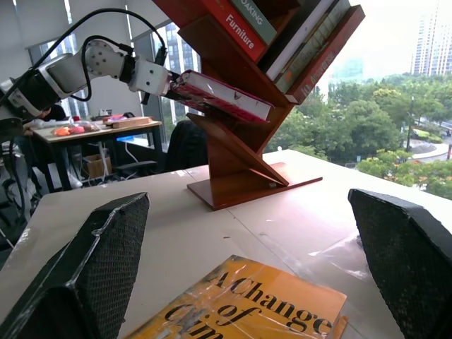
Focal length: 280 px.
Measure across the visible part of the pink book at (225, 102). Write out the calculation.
True size ≈ 18.0 cm
Edges: (175, 81), (265, 119)
Size in the image = √((265 - 175)² + (119 - 81)²) = 98 px
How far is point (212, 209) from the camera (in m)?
0.57
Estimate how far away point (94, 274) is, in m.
0.06
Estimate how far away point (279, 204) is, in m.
0.57
